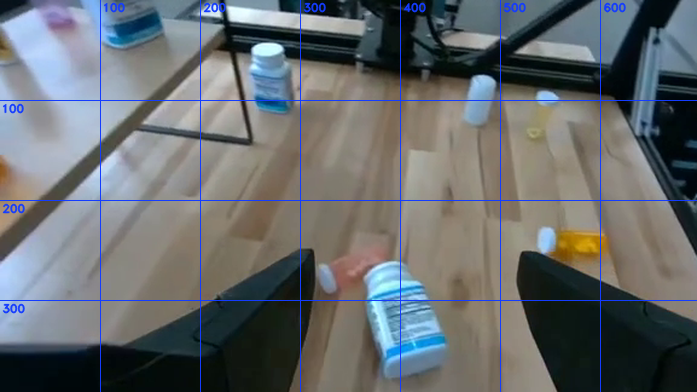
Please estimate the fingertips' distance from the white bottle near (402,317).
20.1 centimetres

